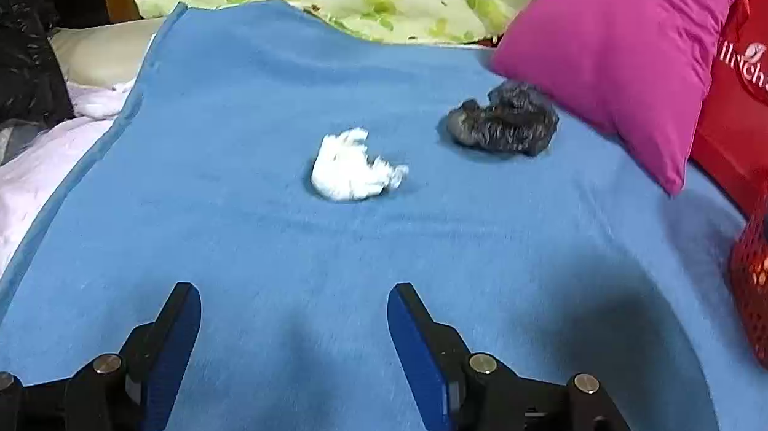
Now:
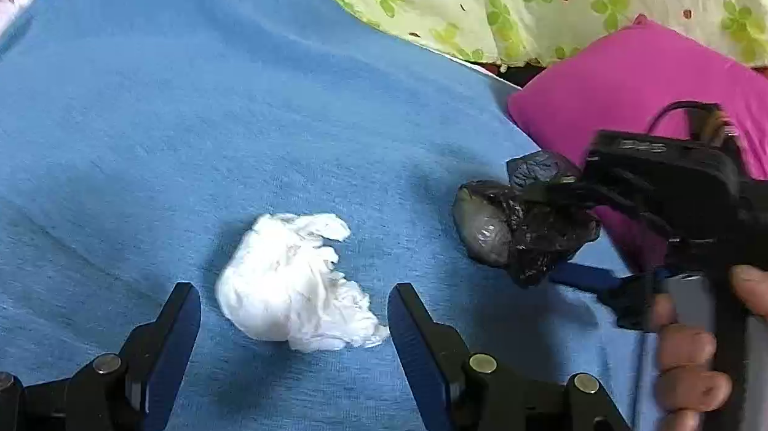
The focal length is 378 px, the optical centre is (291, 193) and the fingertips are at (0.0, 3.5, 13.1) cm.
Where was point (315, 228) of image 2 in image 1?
[351, 137]
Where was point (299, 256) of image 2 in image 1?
[346, 153]
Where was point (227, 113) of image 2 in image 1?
[294, 116]
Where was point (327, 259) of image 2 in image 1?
[362, 150]
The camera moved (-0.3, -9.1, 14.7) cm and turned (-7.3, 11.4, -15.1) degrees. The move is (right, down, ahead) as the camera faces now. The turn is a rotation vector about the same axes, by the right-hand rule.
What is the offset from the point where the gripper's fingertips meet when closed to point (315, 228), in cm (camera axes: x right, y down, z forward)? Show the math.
Same point in image 1: (351, 137)
Lens distortion: small
Without the rotation = (351, 137) rotated by (7.3, -11.4, 15.1) degrees = (296, 96)
Parallax in y = 96 - 228 = -132 px
Pixels from centre = 96 - 193 = -97 px
Depth = (focal length * move down - pixels from centre * move ahead) / parallax = (378 * (-9.1) - (-97) * 14.7) / (-132) = (-3439.8 - (-1425.9)) / (-132) = -2013.9 / (-132) = 15.3 cm
Right of the camera = (x - centre x) * depth / focal length = (315 - 291) * 15.3 / 378 = 1.0 cm
Down from the camera = (y - centre y) * depth / focal length = (228 - 193) * 15.3 / 378 = 1.4 cm
Offset = (right, down, depth) - fingertips = (1.0, 1.4, 15.3) - (0.0, 3.5, 13.1) = (1.0, -2.1, 2.2) cm
Between the fingers? no
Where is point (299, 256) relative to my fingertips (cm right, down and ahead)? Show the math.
Same point in image 1: (346, 153)
Lens distortion: small
Without the rotation = (346, 153) rotated by (7.3, -11.4, 15.1) degrees = (286, 111)
Parallax in y = 111 - 256 = -145 px
Pixels from centre = 111 - 193 = -82 px
Depth = (focal length * move down - pixels from centre * move ahead) / parallax = (378 * (-9.1) - (-82) * 14.7) / (-145) = (-3439.8 - (-1205.4)) / (-145) = -2234.4 / (-145) = 15.4 cm
Right of the camera = (x - centre x) * depth / focal length = (299 - 291) * 15.4 / 378 = 0.3 cm
Down from the camera = (y - centre y) * depth / focal length = (256 - 193) * 15.4 / 378 = 2.6 cm
Offset = (right, down, depth) - fingertips = (0.3, 2.6, 15.4) - (0.0, 3.5, 13.1) = (0.3, -0.9, 2.3) cm
Between the fingers? no
